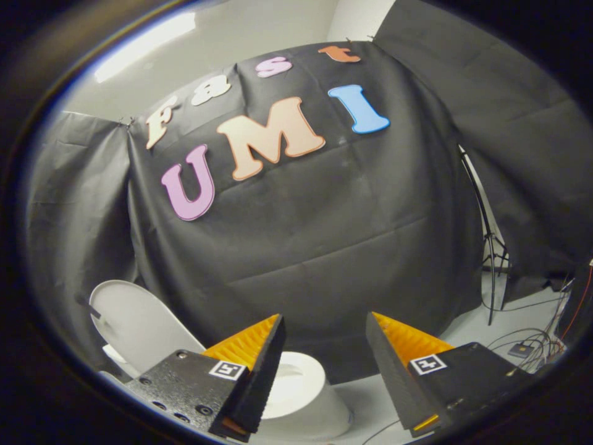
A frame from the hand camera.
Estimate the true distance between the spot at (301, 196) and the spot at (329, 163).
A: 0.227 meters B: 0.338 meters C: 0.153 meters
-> C
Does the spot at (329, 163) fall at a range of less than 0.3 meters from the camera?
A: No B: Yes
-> A
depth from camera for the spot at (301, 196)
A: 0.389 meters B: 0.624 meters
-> B
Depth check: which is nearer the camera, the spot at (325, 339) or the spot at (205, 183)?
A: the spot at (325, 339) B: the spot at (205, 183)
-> A
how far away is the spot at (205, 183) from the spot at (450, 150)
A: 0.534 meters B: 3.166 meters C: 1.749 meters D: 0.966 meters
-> D
